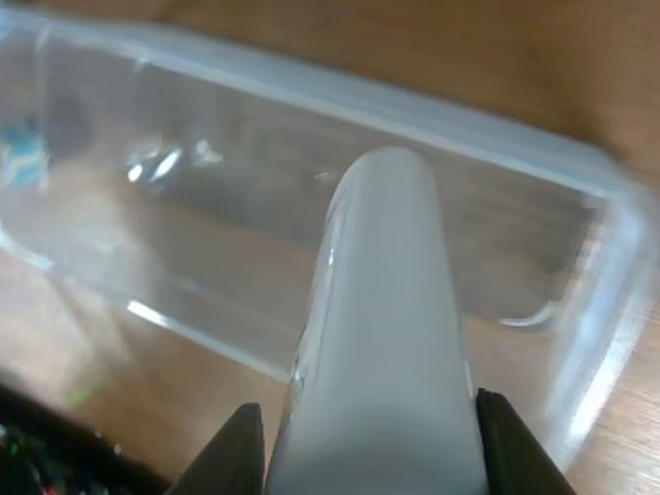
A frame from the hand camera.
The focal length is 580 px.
[request] How much farther away does the point at <104, 308> sit than the point at <644, 97>?
[reply] Depth difference is 209 mm.
[request] Depth comparison between the point at <465, 428> and the point at <134, 241>: which is farther?
[reply] It's the point at <134, 241>.
[request] How much is the distance from the point at <465, 428> to the point at <111, 405>?
[reply] Close to 489 mm.
[request] distance from camera to the point at <111, 405>?
[reply] About 504 mm from the camera.
[request] What's the camera's distance to the point at <189, 162>?
[reply] Its depth is about 377 mm.
[request] What depth does the camera see the point at <306, 34> at?
[reply] 313 mm.
